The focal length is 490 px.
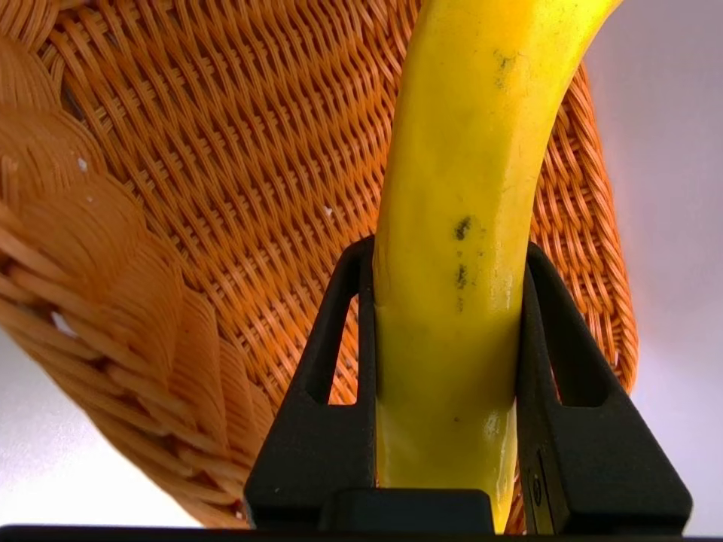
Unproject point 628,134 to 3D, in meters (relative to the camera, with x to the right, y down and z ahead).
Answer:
(0.112, -0.057, 0.197)

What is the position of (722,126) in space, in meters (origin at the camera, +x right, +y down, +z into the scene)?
(0.132, -0.053, 0.168)

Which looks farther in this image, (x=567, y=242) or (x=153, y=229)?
(x=567, y=242)

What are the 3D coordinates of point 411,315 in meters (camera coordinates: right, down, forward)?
(0.010, 0.009, 0.094)

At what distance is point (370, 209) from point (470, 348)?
141mm

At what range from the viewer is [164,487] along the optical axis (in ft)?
0.356

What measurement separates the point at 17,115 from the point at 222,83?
0.258 feet

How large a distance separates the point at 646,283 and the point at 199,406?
0.217 meters

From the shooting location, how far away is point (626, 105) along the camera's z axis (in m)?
0.190

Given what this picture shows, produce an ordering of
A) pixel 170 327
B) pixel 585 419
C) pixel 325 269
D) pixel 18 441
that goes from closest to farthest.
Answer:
pixel 585 419 < pixel 170 327 < pixel 18 441 < pixel 325 269

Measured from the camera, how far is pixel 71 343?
9.3 centimetres

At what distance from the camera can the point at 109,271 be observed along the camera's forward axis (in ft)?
0.379

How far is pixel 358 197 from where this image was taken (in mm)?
222

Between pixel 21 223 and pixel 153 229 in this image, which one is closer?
pixel 21 223

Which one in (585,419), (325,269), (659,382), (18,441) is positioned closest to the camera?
(585,419)

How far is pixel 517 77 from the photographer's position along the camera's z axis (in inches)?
3.11

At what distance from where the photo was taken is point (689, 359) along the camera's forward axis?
243 millimetres

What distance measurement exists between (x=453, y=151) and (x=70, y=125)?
124 millimetres

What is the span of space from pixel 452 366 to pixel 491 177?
3.7cm

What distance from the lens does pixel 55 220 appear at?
10.3 centimetres

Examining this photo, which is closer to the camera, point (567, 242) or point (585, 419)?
point (585, 419)

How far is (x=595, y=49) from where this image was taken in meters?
0.187

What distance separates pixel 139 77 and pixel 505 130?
0.459 ft
